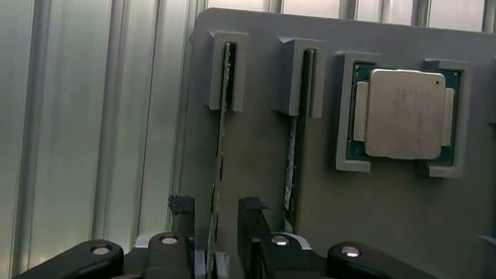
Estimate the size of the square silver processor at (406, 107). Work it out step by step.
Actual span ≈ 4.3 cm
Edges: (402, 158), (409, 70)
Apparent span = sqrt((409 - 402)^2 + (158 - 70)^2) = 88 px
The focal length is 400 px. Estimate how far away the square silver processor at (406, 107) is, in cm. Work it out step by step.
Distance = focal length * actual span / apparent span = 400 * 4.3 / 88 = 19.5 cm
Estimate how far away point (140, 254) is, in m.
0.107
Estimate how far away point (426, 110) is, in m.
0.192
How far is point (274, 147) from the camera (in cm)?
20.3
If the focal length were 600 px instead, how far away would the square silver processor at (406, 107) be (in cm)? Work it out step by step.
Distance = focal length * actual span / apparent span = 600 * 4.3 / 88 = 29.3 cm
